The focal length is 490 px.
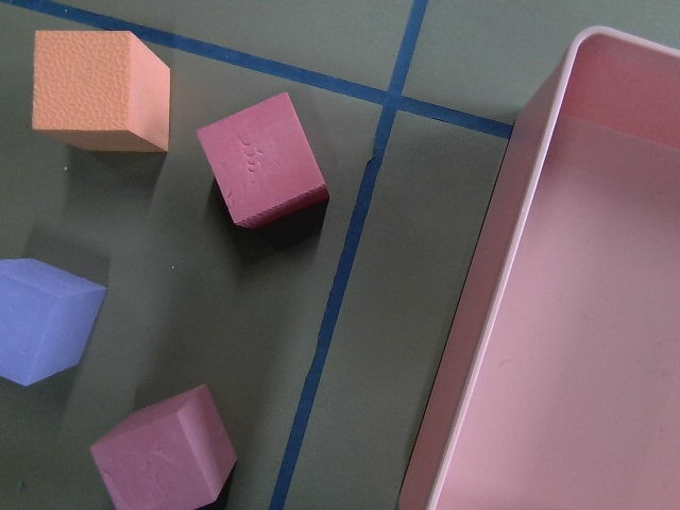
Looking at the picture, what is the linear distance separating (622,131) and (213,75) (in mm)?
291

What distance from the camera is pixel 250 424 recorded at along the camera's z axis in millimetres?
355

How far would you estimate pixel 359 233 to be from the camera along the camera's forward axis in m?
0.351

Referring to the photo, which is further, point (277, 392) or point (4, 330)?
point (277, 392)

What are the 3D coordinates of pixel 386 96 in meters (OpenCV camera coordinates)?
(0.032, -0.112, 0.349)

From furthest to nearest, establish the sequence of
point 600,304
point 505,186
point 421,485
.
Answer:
point 600,304, point 505,186, point 421,485

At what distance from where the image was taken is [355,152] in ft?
1.149

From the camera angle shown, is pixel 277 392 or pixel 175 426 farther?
pixel 277 392

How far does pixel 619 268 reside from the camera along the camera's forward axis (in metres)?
0.344

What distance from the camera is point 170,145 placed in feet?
1.161

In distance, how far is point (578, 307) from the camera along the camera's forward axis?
1.133 feet

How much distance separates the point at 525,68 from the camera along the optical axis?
34.6cm

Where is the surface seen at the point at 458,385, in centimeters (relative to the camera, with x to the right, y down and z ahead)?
(6.4, 7.2, 26.9)

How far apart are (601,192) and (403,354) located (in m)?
0.180

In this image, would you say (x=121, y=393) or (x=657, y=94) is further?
(x=121, y=393)

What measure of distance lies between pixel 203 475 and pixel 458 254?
220mm

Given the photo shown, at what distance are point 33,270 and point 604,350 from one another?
39.6 centimetres

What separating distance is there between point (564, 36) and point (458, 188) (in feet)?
0.427

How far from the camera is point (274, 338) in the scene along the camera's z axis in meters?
0.354

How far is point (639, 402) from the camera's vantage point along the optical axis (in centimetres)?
34.5

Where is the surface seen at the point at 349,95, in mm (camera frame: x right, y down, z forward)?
(5, -113, 350)

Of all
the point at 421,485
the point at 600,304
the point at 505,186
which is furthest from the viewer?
the point at 600,304

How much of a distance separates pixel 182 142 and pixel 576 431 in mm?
348
